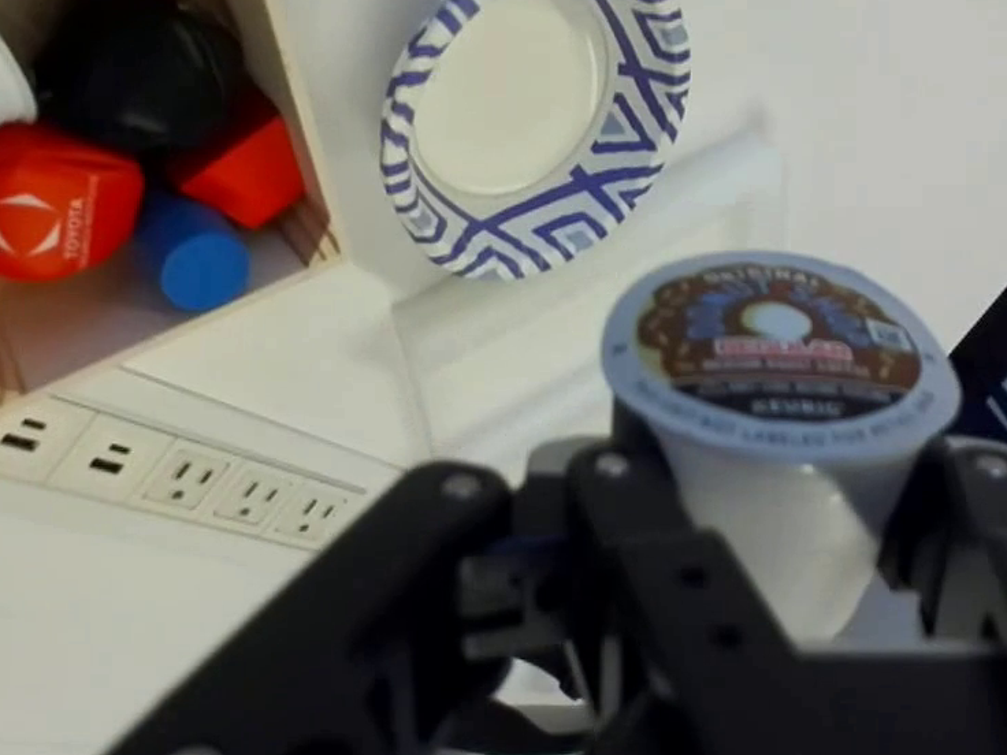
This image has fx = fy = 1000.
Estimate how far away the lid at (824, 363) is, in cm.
14.6
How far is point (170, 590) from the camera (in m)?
0.488
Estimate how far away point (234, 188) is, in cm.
33.3
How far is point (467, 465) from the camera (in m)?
0.124
